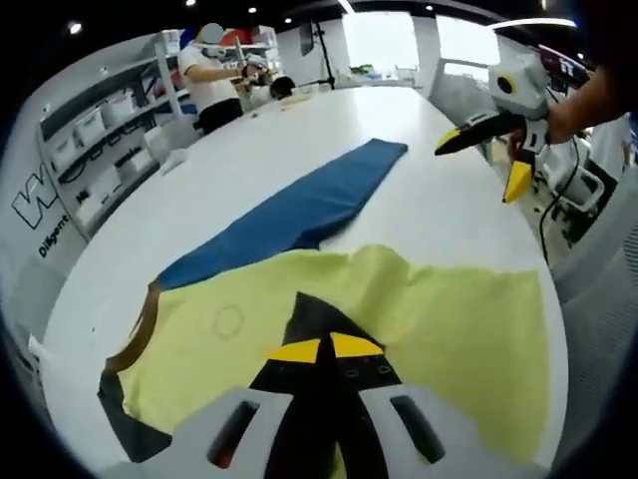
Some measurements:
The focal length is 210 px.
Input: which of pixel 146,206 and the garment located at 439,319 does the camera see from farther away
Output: Probably pixel 146,206.
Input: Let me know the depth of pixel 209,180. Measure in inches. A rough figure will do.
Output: Somewhere near 16 in.
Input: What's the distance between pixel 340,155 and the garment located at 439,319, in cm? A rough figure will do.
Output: Roughly 31 cm in a straight line.
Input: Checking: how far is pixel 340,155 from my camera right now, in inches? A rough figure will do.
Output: I'd say 14 in.
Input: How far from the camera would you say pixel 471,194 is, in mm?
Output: Roughly 227 mm.
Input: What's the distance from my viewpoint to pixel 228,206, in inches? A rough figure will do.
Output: The depth is 12 in.
